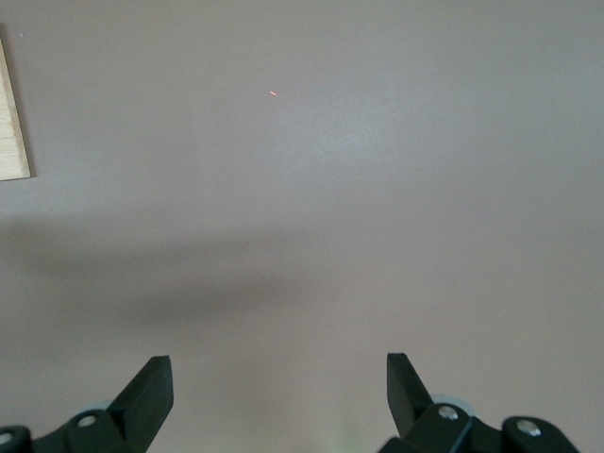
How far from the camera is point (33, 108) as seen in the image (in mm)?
584

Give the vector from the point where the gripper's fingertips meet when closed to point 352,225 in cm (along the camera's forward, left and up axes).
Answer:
(45.6, -9.2, 6.5)

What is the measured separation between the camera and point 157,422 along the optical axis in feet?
0.439

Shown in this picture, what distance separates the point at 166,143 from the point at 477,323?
61.8 cm

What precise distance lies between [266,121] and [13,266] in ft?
1.636

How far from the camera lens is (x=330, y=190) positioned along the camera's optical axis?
0.611m

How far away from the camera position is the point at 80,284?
24.65 inches

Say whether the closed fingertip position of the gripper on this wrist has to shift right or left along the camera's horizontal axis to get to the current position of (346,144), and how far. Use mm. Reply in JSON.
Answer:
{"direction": "right", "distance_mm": 81}

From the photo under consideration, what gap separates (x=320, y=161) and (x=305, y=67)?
15.1 centimetres

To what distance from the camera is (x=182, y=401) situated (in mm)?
660

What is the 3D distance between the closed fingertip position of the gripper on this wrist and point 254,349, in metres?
0.515

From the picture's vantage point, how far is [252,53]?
578 mm

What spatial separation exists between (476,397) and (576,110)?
0.529 metres

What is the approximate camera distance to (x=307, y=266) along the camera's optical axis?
62.9cm

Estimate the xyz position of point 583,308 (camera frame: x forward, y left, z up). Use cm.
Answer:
(64.7, -50.0, -14.3)

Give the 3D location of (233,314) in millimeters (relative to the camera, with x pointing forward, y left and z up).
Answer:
(639, 124, -152)

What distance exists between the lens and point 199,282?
0.629m

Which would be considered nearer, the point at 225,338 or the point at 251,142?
the point at 251,142

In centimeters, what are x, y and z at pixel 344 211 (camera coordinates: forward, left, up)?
(61.6, -6.8, 2.7)

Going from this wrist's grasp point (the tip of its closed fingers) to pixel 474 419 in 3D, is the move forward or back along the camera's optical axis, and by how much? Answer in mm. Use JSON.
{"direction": "back", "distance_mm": 59}

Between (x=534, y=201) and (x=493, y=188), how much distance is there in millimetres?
77

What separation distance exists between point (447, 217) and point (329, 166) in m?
0.219

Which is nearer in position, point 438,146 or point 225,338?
point 438,146

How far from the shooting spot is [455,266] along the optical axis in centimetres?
63.3

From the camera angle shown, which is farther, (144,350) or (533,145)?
(144,350)
